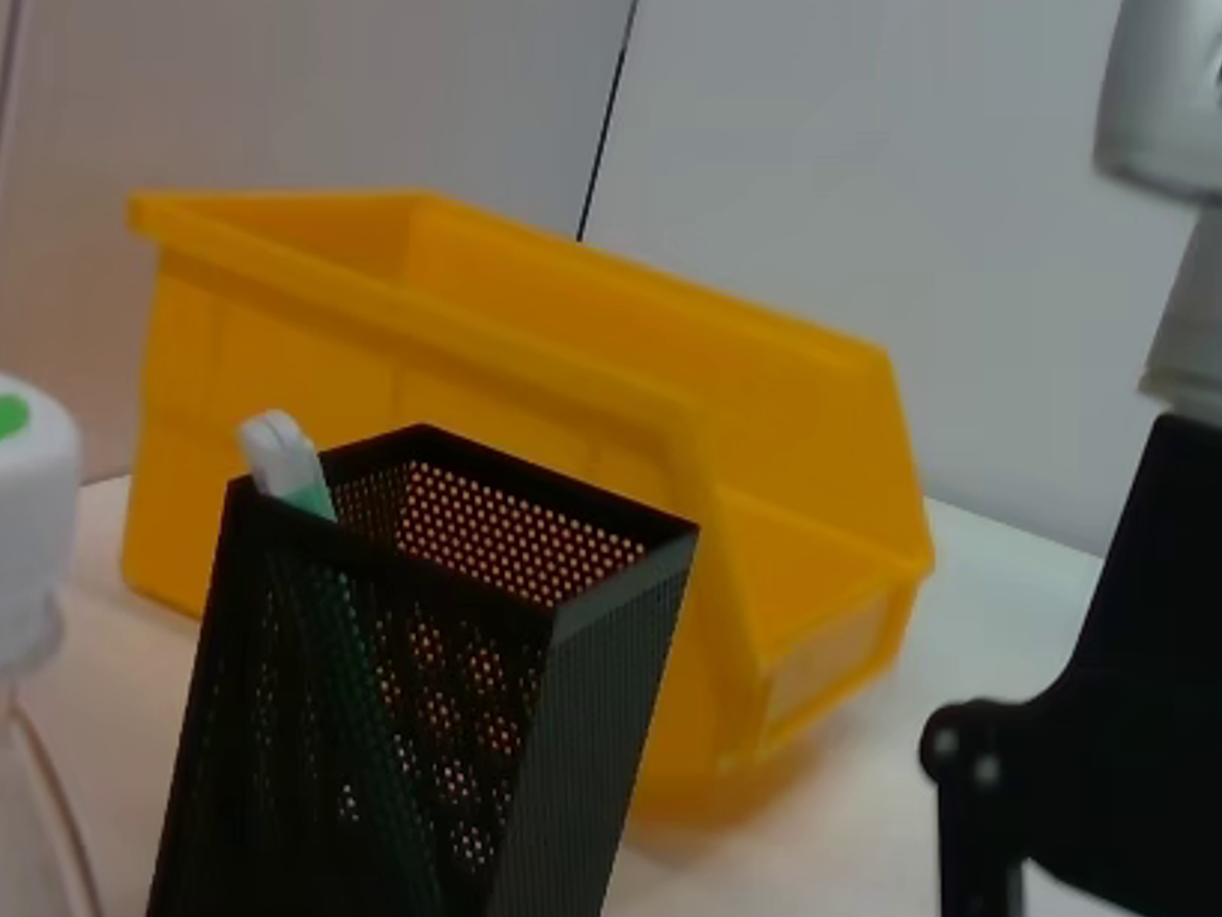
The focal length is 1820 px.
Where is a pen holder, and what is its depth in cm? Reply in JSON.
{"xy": [428, 670], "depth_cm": 33.4}
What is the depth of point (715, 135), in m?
0.931
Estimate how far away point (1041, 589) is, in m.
0.776
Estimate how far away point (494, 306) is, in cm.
61.3
